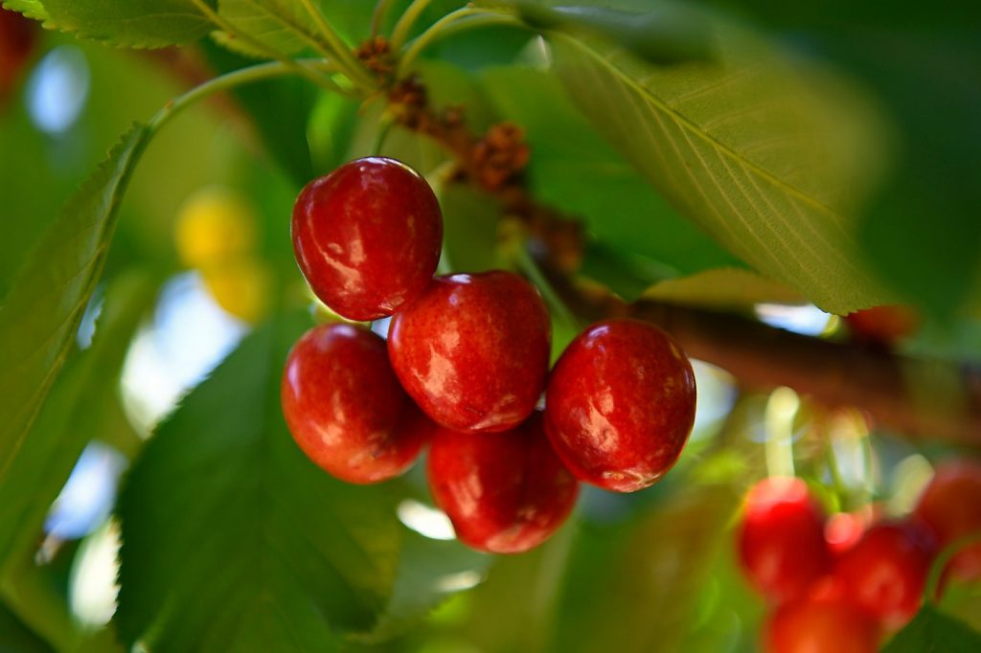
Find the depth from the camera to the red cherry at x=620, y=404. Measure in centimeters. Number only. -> 20.6
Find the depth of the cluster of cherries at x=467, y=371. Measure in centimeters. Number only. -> 20.6
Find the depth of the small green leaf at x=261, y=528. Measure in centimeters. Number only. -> 24.6
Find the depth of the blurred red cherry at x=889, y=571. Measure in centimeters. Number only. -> 27.9
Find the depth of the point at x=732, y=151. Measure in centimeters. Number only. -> 20.4
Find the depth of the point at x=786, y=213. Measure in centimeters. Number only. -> 20.3
